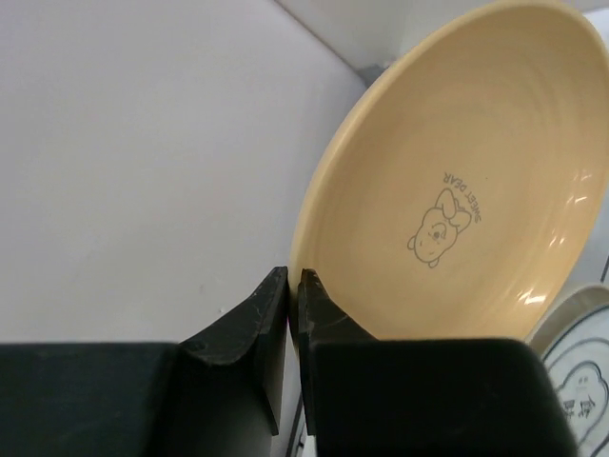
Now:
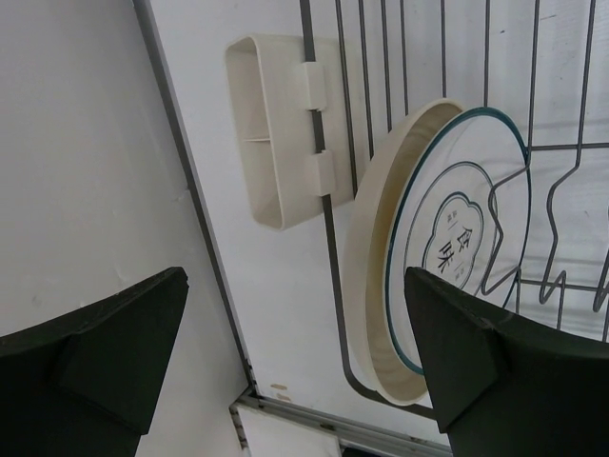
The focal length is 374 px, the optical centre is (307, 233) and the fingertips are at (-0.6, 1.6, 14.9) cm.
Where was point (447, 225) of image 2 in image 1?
[577, 385]
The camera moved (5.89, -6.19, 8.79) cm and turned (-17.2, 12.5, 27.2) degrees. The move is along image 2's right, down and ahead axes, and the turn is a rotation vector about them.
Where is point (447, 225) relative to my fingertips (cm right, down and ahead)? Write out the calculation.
Match in image 1: (577, 385)
Lens distortion: small
With the camera's turn undone = (577, 385) rotated by (17.2, -12.5, -27.2) degrees = (474, 158)
Parallax in y = 158 - 225 = -67 px
Pixels from centre = 158 - 233 = -75 px
Depth = (focal length * move down - pixels from centre * move ahead) / parallax = (374 * (-6.19) - (-75) * 8.79) / (-67) = (-2315.06 - (-659.25)) / (-67) = -1655.81 / (-67) = 24.7 cm
Right of the camera = (x - centre x) * depth / focal length = (447 - 307) * 24.7 / 374 = 9.2 cm
Down from the camera = (y - centre y) * depth / focal length = (225 - 233) * 24.7 / 374 = -0.5 cm
From the fingertips = (right, down, depth) - fingertips = (9.2, -0.5, 24.7) - (-0.6, 1.6, 14.9) = (9.8, -2.1, 9.8) cm
Would the fingertips close on that exact spot? no
